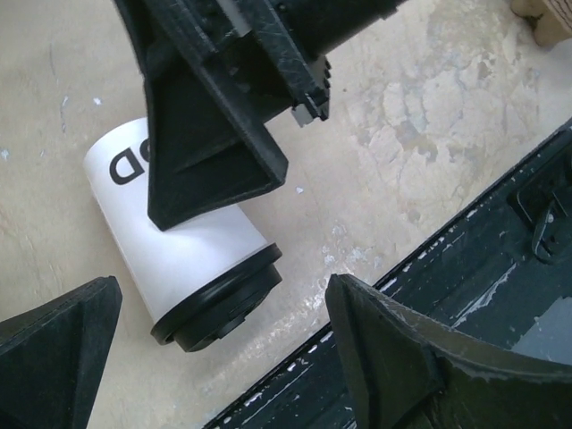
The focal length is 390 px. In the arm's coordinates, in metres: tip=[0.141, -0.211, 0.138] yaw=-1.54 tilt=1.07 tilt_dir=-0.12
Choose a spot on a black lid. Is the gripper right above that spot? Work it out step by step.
Black lid: pixel (206, 316)
Going straight down, the gripper lands at: (207, 287)
Offset right in the image ≈ 0.001 m
Offset up in the image ≈ -0.014 m
Image right, in the arm's axes = (cos(yaw), sin(yaw)) = (cos(-1.54), sin(-1.54)) = (0.031, -1.000)
Image up, in the arm's axes = (-sin(yaw), cos(yaw)) = (1.000, 0.031)
Move = offset right × image right + offset up × image up = 0.001 × (0.031, -1.000) + (-0.014) × (1.000, 0.031) = (-0.014, -0.001) m
Target = tip + move = (0.141, -0.211) + (-0.014, -0.001) = (0.127, -0.212) m
Length of the move = √((-0.014)² + (-0.001)²) = 0.014 m
Lined up (within 0.02 m)? 0.014 < 0.02, so yes
